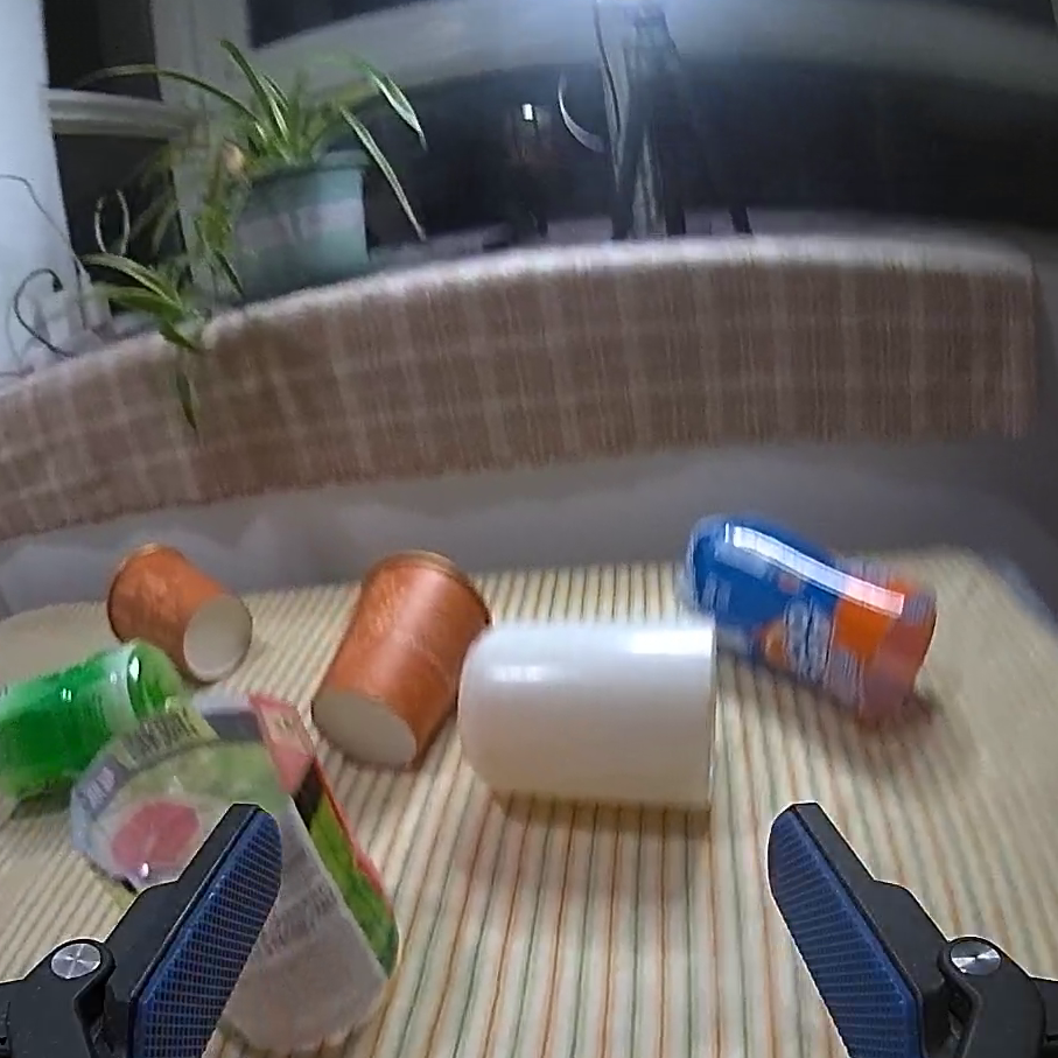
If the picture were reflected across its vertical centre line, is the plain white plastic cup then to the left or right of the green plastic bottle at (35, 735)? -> left
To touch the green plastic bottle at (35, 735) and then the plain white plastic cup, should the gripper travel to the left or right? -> right
